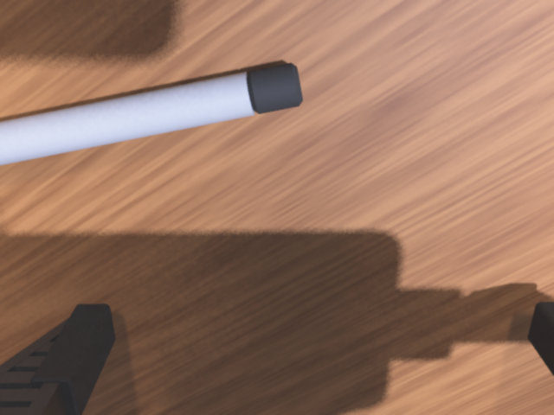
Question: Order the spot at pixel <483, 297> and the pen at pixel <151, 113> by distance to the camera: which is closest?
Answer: The pen at pixel <151, 113>, it seems.

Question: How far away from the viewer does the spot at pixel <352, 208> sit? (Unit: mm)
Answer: 120 mm from the camera.

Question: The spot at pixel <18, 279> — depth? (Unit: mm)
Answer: The spot at pixel <18, 279> sits about 127 mm away.

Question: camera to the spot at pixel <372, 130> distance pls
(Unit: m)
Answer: Approximately 0.112 m.

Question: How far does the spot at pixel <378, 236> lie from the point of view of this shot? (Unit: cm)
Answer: Its depth is about 12.3 cm.

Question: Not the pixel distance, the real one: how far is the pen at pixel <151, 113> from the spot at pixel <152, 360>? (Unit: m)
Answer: I get 0.072 m.

